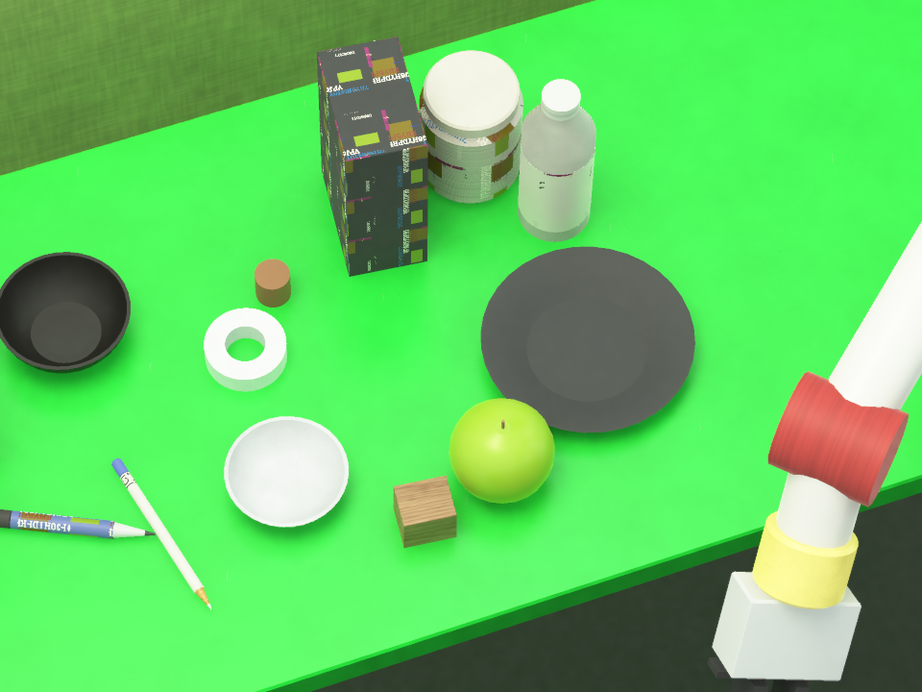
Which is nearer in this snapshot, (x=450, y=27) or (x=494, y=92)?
(x=494, y=92)

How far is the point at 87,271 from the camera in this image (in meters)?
2.877

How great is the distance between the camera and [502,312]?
2875mm

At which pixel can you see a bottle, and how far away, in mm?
(556, 164), 2826 mm

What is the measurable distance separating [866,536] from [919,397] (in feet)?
2.652

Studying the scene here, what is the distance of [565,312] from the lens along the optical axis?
2889 millimetres

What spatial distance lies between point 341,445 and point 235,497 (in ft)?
0.300

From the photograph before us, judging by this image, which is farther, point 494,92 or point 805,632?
point 494,92

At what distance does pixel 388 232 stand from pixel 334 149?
0.282ft

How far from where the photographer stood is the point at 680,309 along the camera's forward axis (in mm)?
2873

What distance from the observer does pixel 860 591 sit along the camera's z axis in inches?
142.56

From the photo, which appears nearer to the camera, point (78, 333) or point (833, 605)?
point (833, 605)

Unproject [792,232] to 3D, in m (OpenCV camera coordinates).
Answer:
(0.268, -0.092, 2.933)

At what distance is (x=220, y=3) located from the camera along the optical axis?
10.491 feet

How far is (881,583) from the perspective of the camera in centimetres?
362.5

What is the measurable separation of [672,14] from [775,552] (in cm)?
71.2

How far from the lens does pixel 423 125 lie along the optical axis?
288.3cm

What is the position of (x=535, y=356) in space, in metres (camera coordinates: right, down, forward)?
(0.059, 0.008, 2.869)
